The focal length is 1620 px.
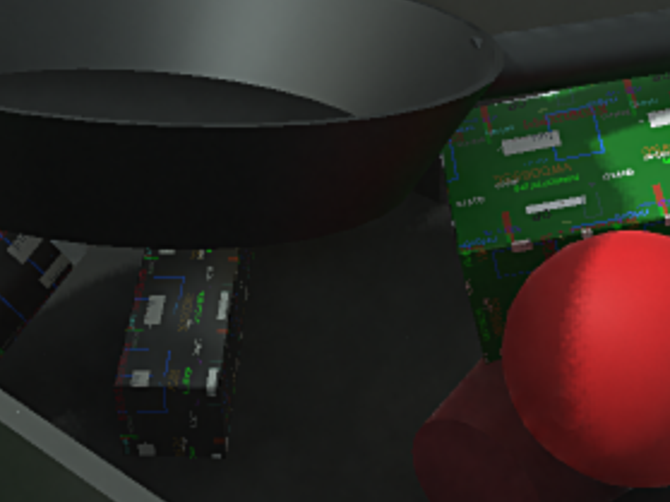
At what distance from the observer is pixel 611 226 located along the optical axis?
0.57m

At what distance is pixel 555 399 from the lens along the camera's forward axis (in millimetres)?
519

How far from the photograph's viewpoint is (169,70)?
64.8 cm

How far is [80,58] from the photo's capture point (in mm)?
642
